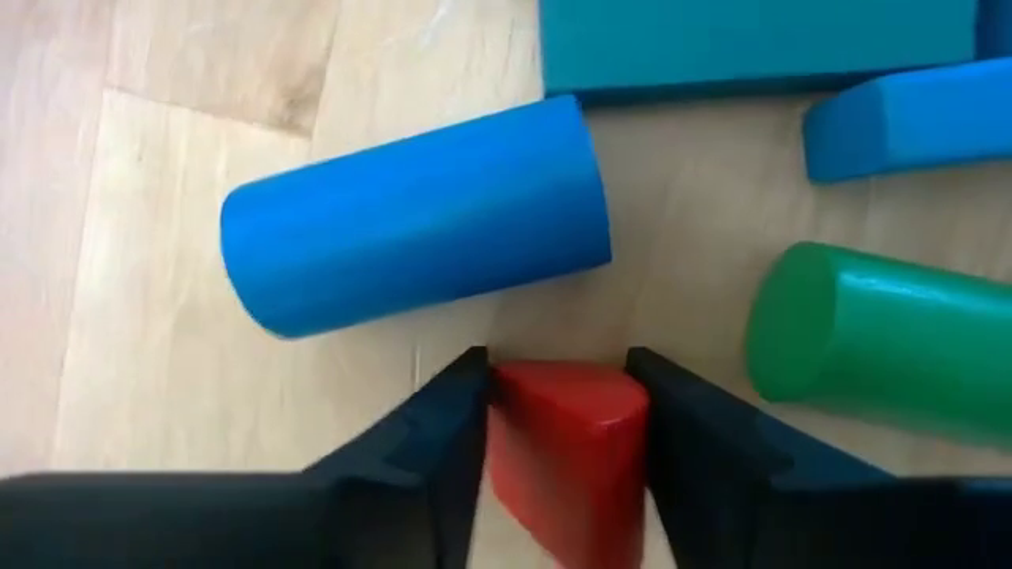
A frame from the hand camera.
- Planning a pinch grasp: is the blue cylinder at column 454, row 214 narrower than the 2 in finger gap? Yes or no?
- yes
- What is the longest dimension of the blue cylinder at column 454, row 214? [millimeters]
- That's around 59 mm.
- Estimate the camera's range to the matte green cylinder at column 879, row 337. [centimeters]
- Around 7.8 cm.
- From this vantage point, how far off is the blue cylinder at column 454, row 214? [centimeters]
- About 7.8 cm from the camera.
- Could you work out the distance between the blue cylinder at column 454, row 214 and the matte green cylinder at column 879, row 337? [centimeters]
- Around 6.8 cm.
